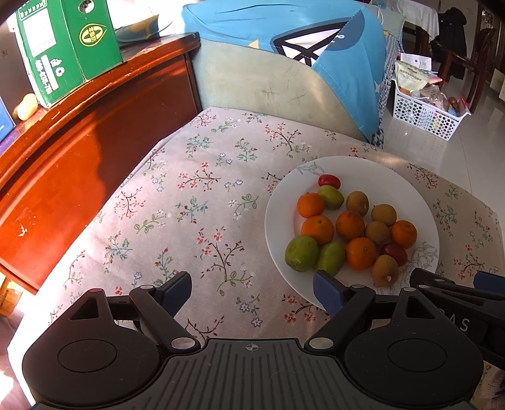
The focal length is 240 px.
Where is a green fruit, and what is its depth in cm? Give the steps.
Position in the image: (300, 255)
Opposite edges: (293, 269), (310, 237)
Size in pixels = √((310 - 293)² + (269 - 237)²) = 36 px
Physical size ≈ 3.2 cm
Distance from the camera = focal length · physical size / size in pixels = 240 · 3.2 / 36 = 21.3 cm
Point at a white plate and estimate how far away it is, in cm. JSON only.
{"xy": [383, 185], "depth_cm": 27.0}
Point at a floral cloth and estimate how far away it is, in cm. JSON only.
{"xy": [190, 208], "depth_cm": 29.0}
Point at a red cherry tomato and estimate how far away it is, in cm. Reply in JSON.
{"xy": [325, 180], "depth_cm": 26.7}
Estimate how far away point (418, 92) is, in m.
0.788
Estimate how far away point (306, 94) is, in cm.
32.0
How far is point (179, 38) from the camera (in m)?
0.284
